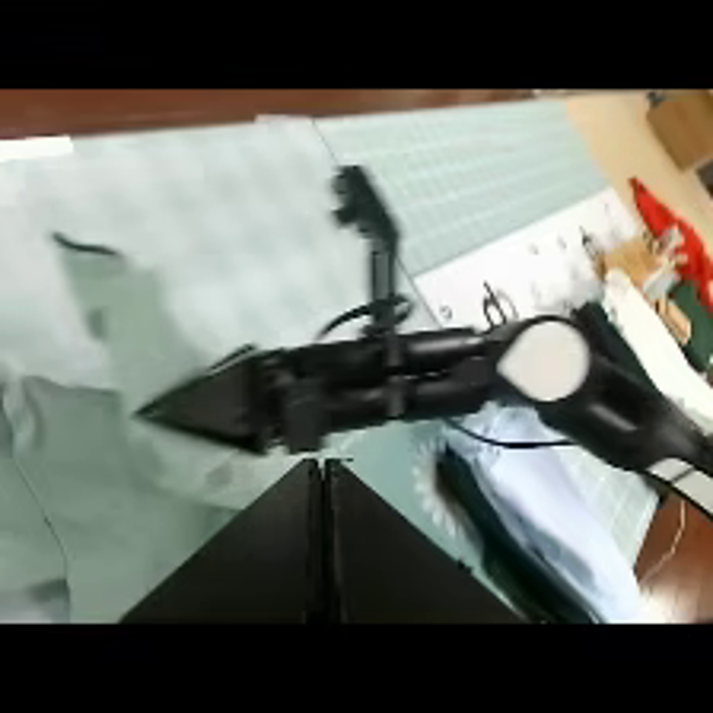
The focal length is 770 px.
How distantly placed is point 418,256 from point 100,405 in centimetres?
56.1

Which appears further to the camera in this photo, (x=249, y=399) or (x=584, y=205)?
(x=584, y=205)

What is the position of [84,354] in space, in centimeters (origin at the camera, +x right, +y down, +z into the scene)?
(-19.6, -1.1, 60.5)

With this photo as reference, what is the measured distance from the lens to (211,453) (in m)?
0.650

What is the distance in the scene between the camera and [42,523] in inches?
20.60

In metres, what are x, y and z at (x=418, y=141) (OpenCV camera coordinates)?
(0.136, -0.356, 1.198)

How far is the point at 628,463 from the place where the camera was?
0.539 metres

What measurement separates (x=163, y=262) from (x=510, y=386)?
1.148 feet

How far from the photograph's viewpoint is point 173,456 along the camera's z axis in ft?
2.040

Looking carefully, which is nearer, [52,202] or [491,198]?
[52,202]

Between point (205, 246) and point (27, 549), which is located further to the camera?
point (205, 246)

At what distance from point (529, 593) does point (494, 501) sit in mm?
116

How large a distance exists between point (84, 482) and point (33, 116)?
0.344 meters

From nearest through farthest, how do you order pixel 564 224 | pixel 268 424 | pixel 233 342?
1. pixel 268 424
2. pixel 233 342
3. pixel 564 224

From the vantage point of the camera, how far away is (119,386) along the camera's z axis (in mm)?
615

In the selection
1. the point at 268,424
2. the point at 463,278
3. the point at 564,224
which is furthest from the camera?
the point at 564,224

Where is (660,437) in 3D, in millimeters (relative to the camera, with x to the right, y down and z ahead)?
(227, 48, 528)

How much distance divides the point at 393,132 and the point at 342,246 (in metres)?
0.326

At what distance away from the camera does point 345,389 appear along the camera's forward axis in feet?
1.653

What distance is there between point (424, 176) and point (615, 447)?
28.17 inches

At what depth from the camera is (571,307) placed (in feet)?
4.327

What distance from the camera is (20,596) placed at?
1.617 feet

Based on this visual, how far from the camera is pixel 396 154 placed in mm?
1128
